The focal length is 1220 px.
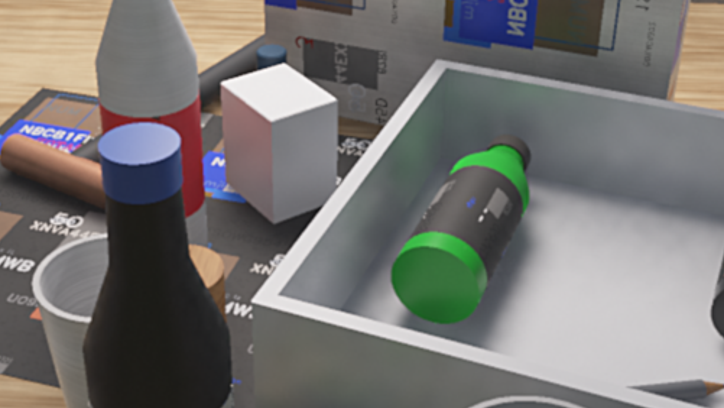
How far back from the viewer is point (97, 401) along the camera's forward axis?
48.7 cm

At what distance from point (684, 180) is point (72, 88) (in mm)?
477

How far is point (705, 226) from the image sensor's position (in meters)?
0.82

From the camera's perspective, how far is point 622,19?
0.82 metres

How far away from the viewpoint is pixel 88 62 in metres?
1.01

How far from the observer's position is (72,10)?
43.36 inches

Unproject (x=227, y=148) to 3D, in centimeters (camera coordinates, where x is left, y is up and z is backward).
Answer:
(9.3, 3.8, -83.7)

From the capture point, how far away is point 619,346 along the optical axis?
2.334 feet

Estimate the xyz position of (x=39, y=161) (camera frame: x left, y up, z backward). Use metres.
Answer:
(0.223, 0.029, -0.834)

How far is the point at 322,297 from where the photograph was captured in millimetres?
698

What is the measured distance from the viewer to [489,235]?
0.72m

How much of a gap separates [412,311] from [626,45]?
246mm

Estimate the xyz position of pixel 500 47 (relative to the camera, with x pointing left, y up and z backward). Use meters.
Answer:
(-0.097, 0.110, -0.860)

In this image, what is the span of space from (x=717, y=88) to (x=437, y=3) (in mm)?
268

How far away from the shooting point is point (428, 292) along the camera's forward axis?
2.347 ft
